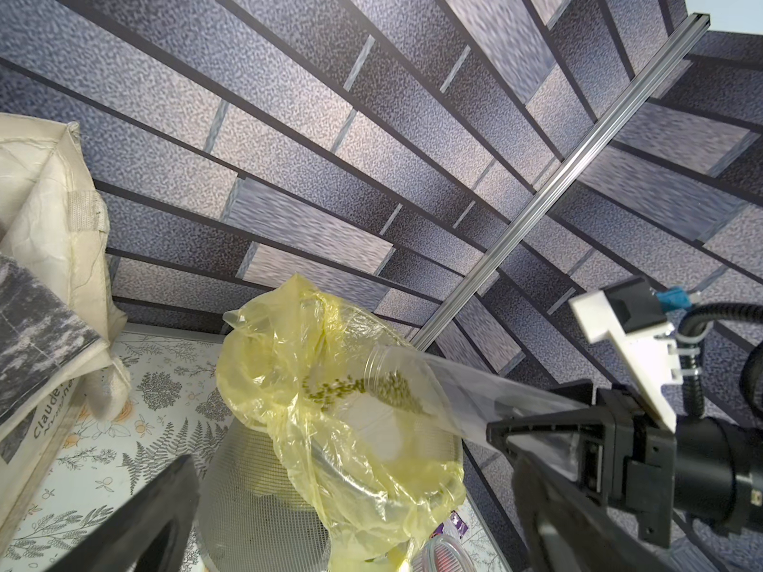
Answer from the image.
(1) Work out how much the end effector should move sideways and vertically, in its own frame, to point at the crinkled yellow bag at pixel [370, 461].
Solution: 0.01 metres to the right, 0.14 metres down
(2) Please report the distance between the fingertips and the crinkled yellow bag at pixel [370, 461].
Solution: approx. 0.17 metres
